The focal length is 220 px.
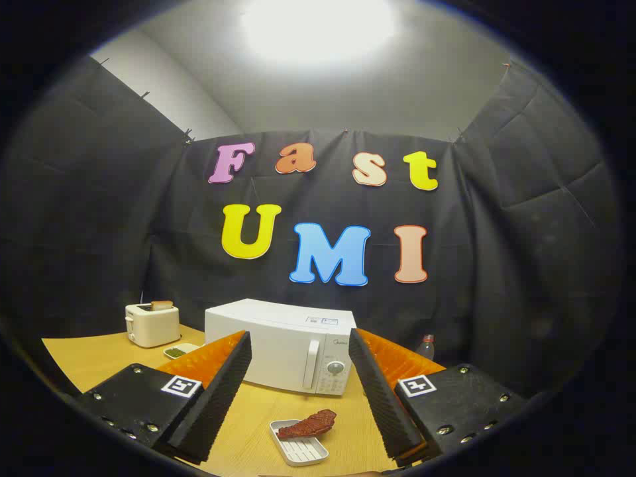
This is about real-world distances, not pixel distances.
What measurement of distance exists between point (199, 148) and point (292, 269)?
114.9cm

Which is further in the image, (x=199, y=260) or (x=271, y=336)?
(x=199, y=260)

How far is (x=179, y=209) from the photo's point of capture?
1067 millimetres

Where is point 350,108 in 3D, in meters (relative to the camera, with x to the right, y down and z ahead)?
(0.376, -1.612, 1.943)

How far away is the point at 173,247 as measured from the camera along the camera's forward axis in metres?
1.012

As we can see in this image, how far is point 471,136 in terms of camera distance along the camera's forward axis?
2.910 feet

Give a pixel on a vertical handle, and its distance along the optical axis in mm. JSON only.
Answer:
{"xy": [311, 365], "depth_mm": 426}

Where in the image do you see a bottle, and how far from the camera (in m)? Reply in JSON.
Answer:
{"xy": [425, 346], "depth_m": 0.457}

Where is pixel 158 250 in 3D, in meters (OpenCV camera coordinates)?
(-0.913, 0.066, 0.999)

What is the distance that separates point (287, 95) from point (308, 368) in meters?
2.595

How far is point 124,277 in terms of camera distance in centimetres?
80.3

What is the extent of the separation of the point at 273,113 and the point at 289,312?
2.512 meters

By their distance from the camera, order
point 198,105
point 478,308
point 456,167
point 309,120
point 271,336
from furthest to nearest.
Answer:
point 309,120, point 198,105, point 456,167, point 478,308, point 271,336

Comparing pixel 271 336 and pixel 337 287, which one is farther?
pixel 337 287

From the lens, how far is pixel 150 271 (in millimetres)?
965

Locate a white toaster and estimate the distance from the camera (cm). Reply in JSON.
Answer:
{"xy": [152, 324], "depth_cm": 53.3}

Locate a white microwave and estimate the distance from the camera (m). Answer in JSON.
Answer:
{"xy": [285, 344], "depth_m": 0.453}

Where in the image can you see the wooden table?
[93,360]

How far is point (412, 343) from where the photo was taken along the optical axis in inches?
31.93

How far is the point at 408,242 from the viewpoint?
3.109 feet

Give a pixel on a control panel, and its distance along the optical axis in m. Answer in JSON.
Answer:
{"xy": [334, 376], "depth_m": 0.432}

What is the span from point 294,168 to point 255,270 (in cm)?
64.6

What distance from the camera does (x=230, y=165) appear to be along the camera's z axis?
115.7cm
